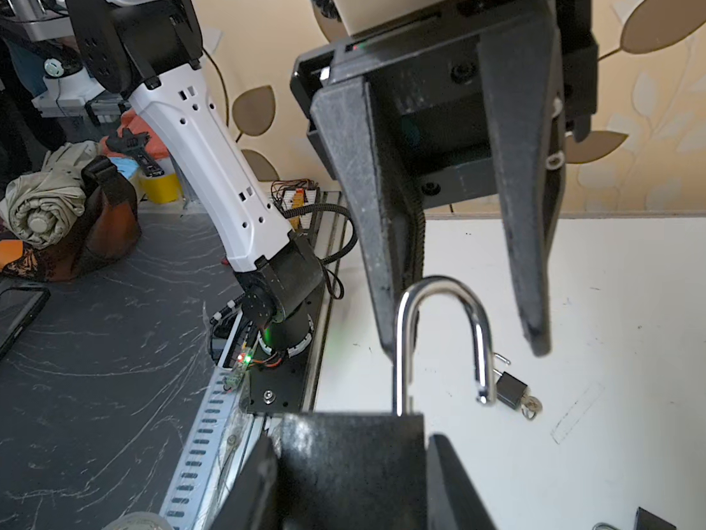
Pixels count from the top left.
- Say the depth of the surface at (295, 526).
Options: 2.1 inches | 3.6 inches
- 3.6 inches
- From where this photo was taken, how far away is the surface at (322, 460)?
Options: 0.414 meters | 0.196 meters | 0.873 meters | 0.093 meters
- 0.093 meters
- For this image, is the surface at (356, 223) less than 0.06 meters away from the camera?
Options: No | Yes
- No
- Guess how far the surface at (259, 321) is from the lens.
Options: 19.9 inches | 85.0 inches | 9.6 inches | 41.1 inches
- 19.9 inches
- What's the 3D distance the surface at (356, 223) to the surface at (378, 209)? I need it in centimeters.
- 0.7 centimeters
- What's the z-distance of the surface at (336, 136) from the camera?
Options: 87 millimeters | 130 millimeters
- 130 millimeters
